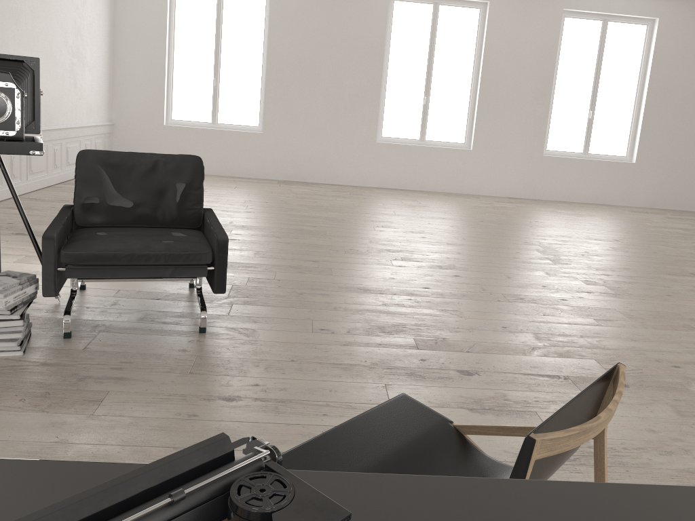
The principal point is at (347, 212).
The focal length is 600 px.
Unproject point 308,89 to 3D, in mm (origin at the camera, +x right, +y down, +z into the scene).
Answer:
(-695, -2186, 10687)

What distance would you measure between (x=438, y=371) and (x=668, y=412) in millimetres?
1153

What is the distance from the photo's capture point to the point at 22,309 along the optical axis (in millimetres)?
3056

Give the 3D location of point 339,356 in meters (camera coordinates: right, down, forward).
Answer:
(-0.04, 0.80, 3.35)

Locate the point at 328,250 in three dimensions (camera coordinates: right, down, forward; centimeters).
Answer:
(-19, 37, 581)

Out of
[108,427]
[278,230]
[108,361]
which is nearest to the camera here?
[108,427]

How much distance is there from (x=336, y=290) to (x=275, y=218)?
279cm

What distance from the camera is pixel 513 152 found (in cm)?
1110

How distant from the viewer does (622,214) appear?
1013cm

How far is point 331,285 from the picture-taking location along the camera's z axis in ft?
15.4

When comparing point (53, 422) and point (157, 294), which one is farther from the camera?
point (157, 294)

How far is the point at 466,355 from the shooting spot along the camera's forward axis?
351 centimetres

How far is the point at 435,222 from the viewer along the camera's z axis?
789cm

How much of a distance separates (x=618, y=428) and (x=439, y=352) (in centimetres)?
104

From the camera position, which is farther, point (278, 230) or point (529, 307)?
point (278, 230)

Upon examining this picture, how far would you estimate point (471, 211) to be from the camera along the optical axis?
29.8 ft

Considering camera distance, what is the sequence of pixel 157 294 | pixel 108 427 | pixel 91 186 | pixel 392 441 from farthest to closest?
pixel 157 294
pixel 91 186
pixel 108 427
pixel 392 441

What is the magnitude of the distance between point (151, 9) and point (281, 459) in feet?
35.6

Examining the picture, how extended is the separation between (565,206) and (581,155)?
1.36 metres

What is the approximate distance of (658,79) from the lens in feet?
36.2

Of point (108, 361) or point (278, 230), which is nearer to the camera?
point (108, 361)

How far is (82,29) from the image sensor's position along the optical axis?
893 centimetres

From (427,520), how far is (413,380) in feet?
8.14
